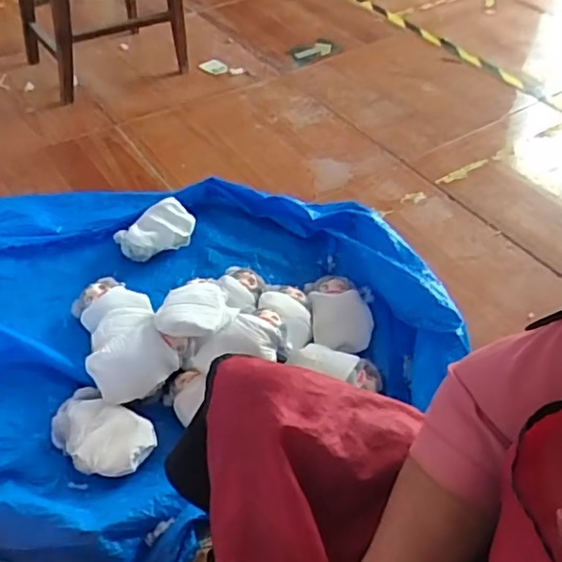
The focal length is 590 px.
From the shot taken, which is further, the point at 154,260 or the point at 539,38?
the point at 539,38

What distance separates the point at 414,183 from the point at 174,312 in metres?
0.81

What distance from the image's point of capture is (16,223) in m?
1.35

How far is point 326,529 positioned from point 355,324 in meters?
0.68

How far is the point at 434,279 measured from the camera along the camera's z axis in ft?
3.74

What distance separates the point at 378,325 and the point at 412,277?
12.5cm

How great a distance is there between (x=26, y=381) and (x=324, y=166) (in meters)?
0.94

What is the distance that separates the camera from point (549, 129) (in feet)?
5.70

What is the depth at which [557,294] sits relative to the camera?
1256mm

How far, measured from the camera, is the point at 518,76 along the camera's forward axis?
2.01m

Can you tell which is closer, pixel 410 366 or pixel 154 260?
pixel 410 366

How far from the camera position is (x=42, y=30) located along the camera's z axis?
1.81 meters

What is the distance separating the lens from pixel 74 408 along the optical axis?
1.01 metres

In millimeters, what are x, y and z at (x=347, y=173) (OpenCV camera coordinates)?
(183, -294, 1609)

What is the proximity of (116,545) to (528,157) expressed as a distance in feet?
4.69

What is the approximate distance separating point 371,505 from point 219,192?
1.04 meters

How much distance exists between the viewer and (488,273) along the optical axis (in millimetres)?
1330

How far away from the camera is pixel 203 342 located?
1059mm

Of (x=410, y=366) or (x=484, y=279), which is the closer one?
(x=410, y=366)

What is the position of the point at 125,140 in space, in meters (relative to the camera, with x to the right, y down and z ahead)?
(-0.435, -0.395, 1.644)

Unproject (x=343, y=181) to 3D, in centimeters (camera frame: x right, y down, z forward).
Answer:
(16.8, -27.0, 159.3)

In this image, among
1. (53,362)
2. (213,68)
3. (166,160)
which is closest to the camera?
(53,362)

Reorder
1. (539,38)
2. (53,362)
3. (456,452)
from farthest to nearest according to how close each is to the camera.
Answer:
(539,38)
(53,362)
(456,452)
